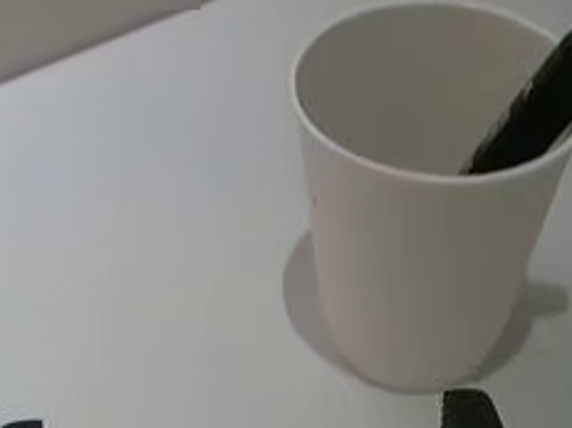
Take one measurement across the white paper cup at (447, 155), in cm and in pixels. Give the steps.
Physical size ~ 13.5 cm
Edge pixels: (428, 4), (476, 370)
Apparent size = sqrt((476 - 428)**2 + (370 - 4)**2) = 369 px
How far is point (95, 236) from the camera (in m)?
0.43
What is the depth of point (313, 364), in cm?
37.4
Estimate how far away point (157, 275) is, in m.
0.41
